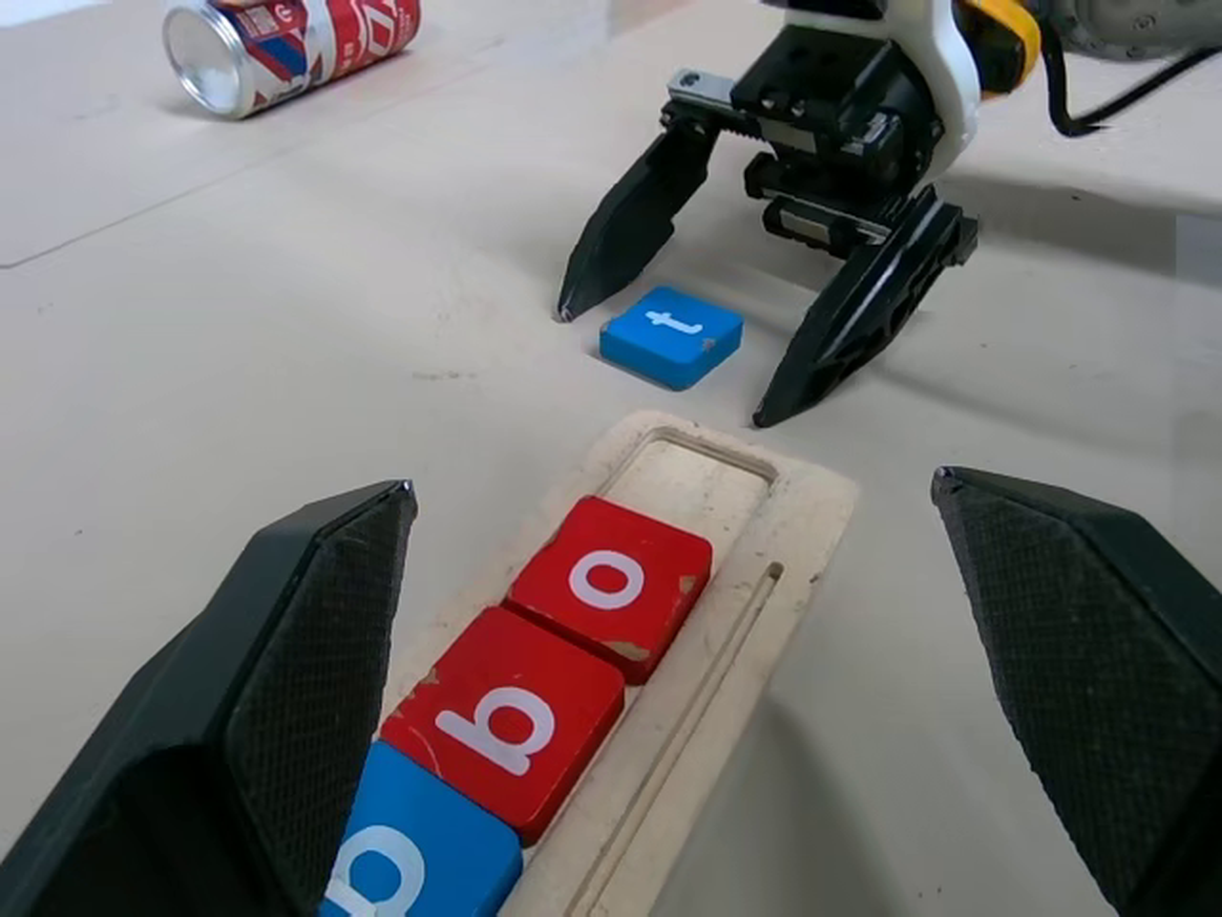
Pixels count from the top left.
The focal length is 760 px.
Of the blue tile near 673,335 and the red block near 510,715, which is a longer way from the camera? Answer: the blue tile
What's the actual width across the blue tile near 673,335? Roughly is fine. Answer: about 3 cm
